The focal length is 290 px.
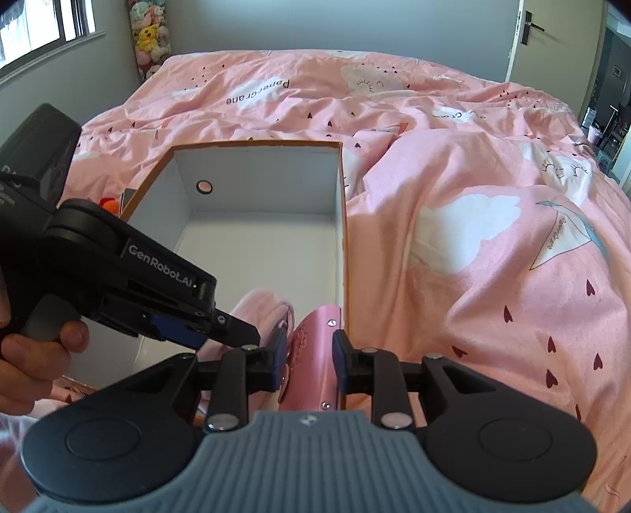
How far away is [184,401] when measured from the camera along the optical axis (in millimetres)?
66

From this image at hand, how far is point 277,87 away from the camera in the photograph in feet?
1.96

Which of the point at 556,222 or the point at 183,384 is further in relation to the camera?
the point at 556,222

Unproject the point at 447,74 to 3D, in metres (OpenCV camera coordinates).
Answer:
(0.464, -0.645, 0.770)

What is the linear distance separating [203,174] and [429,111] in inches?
21.36

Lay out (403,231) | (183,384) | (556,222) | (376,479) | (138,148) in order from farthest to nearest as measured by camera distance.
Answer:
(138,148)
(403,231)
(556,222)
(183,384)
(376,479)

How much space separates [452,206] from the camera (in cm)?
29.4

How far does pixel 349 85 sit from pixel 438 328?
69.2 centimetres

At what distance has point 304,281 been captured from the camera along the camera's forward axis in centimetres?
32.7

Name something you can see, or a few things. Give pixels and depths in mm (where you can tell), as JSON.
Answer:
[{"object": "wallet", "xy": [316, 355]}, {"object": "bed", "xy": [473, 221], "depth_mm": 260}]

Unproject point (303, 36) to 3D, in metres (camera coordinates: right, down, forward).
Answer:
(-0.044, -1.333, 1.343)

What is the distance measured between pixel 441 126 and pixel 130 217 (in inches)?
22.90

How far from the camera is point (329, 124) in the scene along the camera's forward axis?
1.737ft

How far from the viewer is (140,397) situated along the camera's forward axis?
5.8cm

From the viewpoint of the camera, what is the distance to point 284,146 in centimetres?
31.5

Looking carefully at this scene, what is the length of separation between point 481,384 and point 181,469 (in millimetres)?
75

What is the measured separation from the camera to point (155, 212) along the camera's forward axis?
30.5cm

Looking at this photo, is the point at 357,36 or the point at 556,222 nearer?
the point at 556,222
